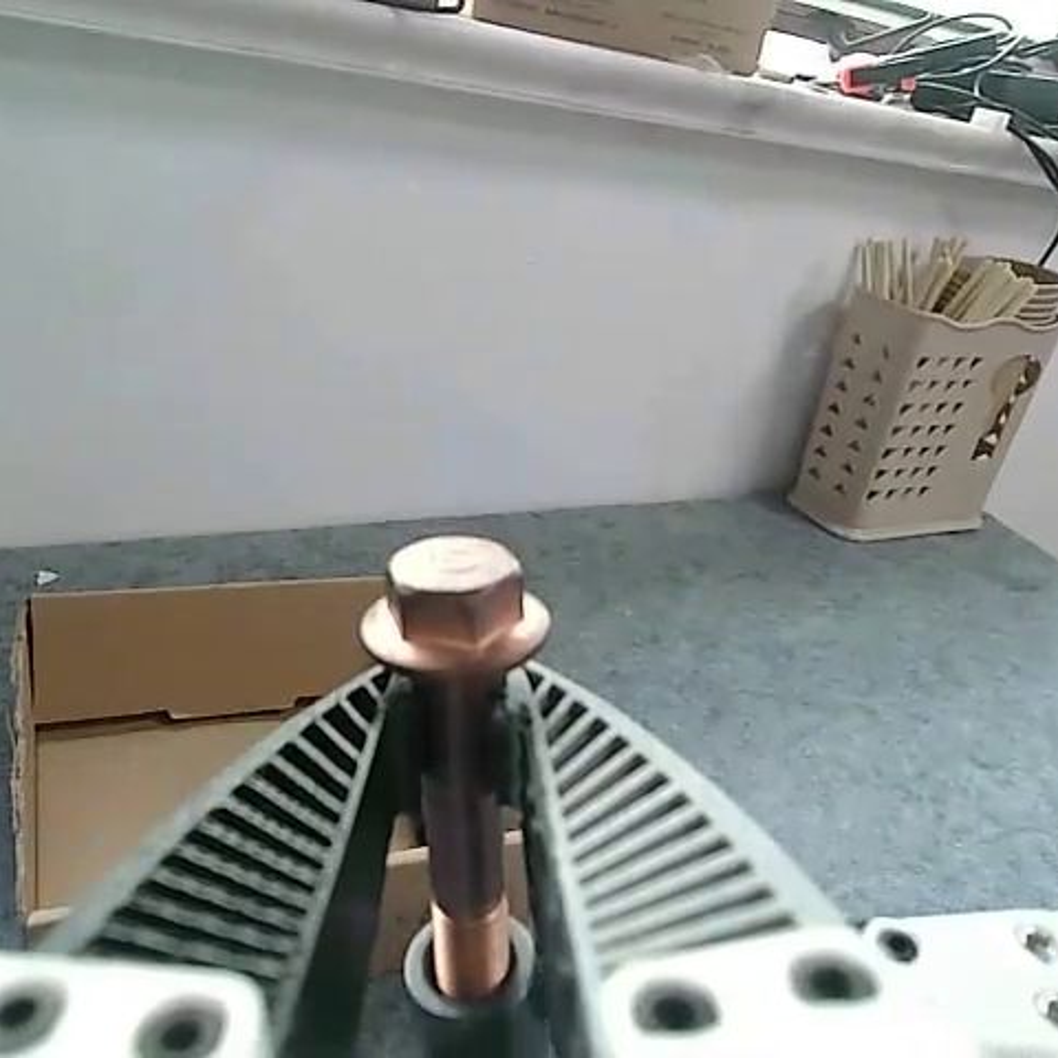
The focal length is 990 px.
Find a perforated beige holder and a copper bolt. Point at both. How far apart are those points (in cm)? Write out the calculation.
Perforated beige holder: at (924, 402), depth: about 66.1 cm
Copper bolt: at (455, 622), depth: about 11.5 cm
Difference in the image plane: about 30.7 cm
Depth difference = 66.1 - 11.5 = 54.6 cm
Straight-line distance = sqrt(difference in the image plane^2 + depth difference^2) = sqrt(30.7^2 + 54.6^2) = 62.6 cm
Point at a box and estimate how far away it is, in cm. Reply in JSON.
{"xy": [146, 688], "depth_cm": 38.9}
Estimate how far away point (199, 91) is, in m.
0.430
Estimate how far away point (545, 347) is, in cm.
57.7
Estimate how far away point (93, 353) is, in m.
0.467
